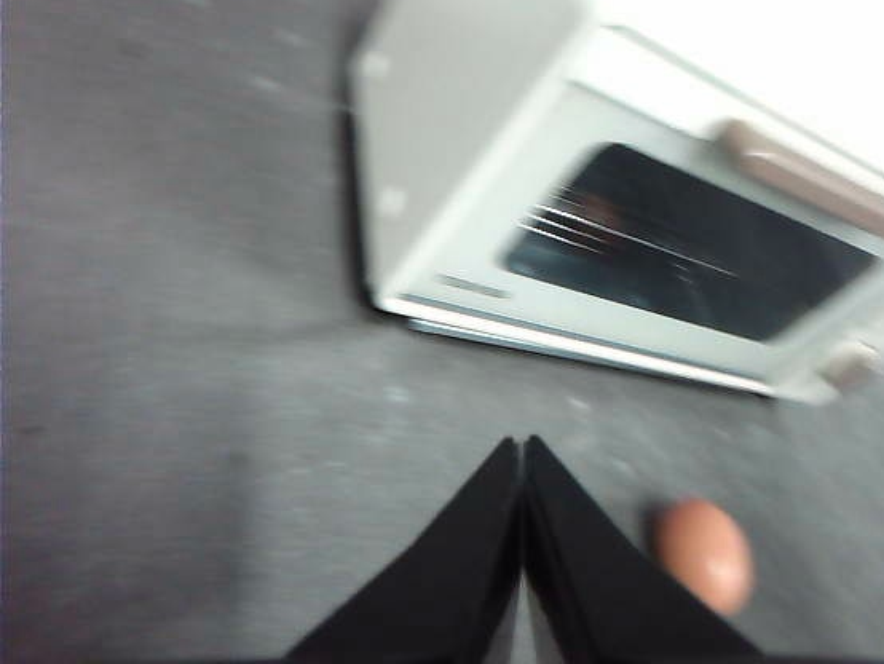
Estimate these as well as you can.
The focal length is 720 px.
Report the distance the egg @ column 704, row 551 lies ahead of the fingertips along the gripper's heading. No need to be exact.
Approx. 0.19m.

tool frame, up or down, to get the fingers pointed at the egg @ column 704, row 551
Down.

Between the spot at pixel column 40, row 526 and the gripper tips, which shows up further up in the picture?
The gripper tips.

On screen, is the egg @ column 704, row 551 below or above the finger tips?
Below.

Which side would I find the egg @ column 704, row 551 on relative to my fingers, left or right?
Right.

